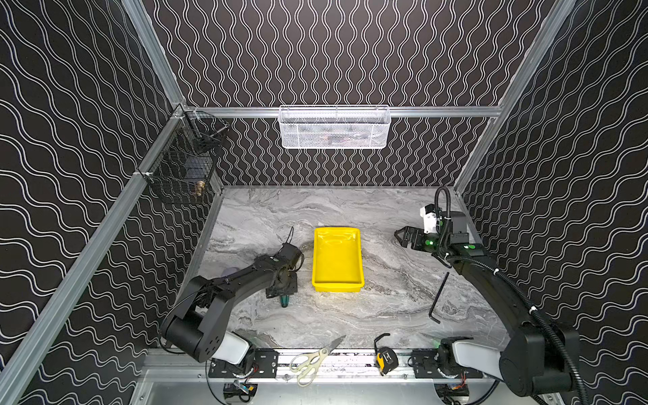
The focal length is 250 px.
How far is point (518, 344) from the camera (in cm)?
42.3
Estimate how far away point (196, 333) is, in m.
0.438
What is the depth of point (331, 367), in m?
0.765
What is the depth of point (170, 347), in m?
0.807
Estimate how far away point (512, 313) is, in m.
0.456
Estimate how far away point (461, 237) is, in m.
0.647
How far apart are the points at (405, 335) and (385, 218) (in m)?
0.479
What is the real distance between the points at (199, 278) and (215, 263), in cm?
53.7
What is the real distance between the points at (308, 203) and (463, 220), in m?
0.687
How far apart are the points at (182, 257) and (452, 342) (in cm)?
95.7
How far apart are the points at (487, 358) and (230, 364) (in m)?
0.587
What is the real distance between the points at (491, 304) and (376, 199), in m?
0.725
